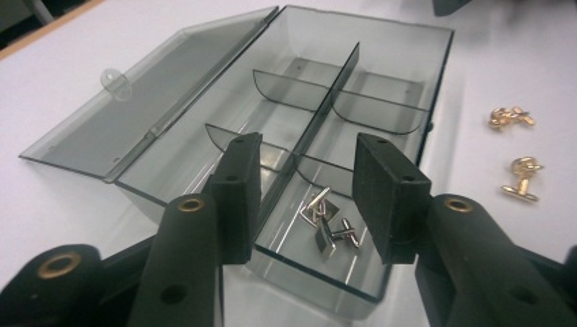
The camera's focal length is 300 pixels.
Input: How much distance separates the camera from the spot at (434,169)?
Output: 0.179 m
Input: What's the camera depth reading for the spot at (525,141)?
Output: 0.188 m
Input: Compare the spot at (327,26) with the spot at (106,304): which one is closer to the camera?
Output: the spot at (106,304)
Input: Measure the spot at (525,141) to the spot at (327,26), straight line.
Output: 0.156 m
